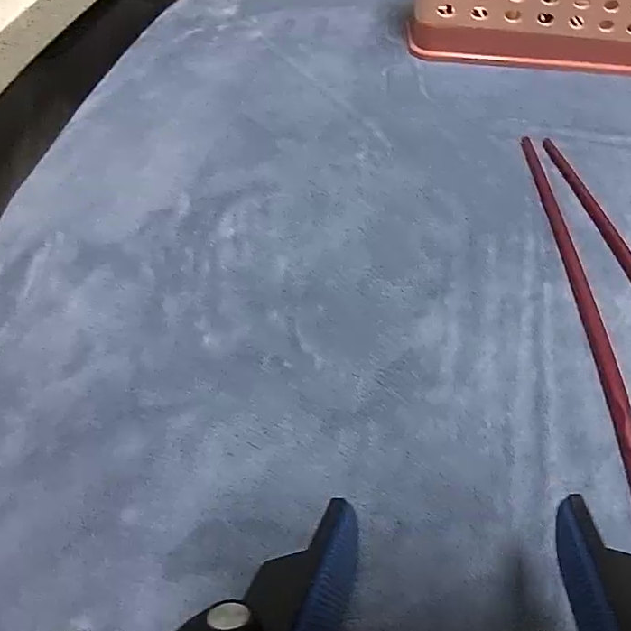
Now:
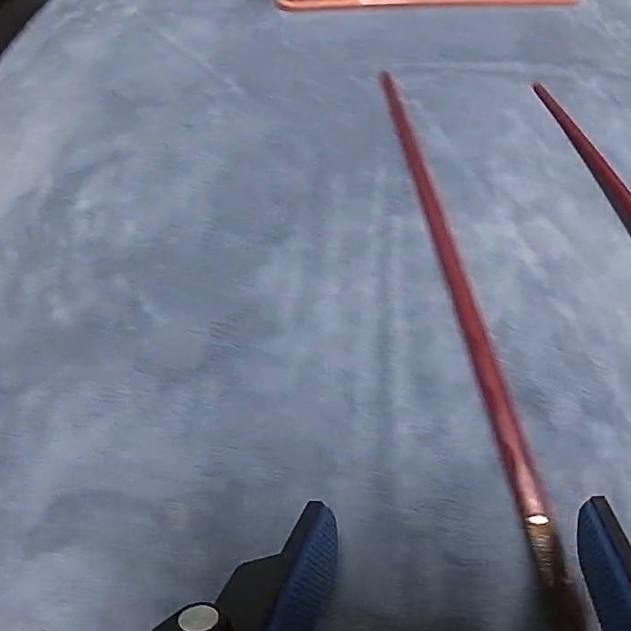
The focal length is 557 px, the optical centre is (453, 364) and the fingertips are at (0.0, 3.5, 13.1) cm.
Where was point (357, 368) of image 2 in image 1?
[515, 425]
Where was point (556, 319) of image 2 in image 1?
out of view
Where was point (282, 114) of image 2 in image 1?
[428, 167]
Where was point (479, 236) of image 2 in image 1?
[619, 310]
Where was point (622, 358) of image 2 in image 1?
out of view
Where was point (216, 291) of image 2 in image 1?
[376, 338]
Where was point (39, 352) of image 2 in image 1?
[188, 377]
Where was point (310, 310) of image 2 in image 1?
[471, 367]
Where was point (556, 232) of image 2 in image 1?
out of view
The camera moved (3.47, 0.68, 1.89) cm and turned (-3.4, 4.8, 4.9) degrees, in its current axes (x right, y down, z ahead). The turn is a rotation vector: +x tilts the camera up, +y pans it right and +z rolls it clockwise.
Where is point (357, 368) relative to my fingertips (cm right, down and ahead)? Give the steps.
Same point in image 1: (515, 425)
Lens distortion: small
With the camera's turn undone = (515, 425) rotated by (3.4, -4.8, -4.9) degrees = (471, 388)
Shift in x = 471 - 357 = 114 px
Pixels from centre = 471 - 453 = 18 px
Depth = (focal length * move right - pixels from centre * move ahead) / shift = (557 * 3.47 - 18 * 1.89) / 114 = (1932.79 - 34.02) / 114 = 1898.77 / 114 = 16.7 cm
Right of the camera = (x - centre x) * depth / focal length = (357 - 453) * 16.7 / 557 = -2.9 cm
Down from the camera = (y - centre y) * depth / focal length = (368 - 364) * 16.7 / 557 = 0.1 cm
From the fingertips = (right, down, depth) - fingertips = (-2.9, 0.1, 16.7) - (0.0, 3.5, 13.1) = (-2.9, -3.4, 3.6) cm
Would closing now pinch that exact spot? no
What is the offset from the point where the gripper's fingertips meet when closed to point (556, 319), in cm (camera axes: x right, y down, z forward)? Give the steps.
Same point in image 1: out of view, so can't triangulate
Estimated depth ≈ 18.0 cm
Right of the camera = (x - centre x) * depth / focal length = (556 - 453) * 18.0 / 557 = 3.3 cm
Down from the camera = (y - centre y) * depth / focal length = (319 - 364) * 18.0 / 557 = -1.5 cm
From the fingertips = (right, down, depth) - fingertips = (3.3, -1.5, 18.0) - (0.0, 3.5, 13.1) = (3.3, -5.0, 4.9) cm
Would closing now pinch that exact spot? no
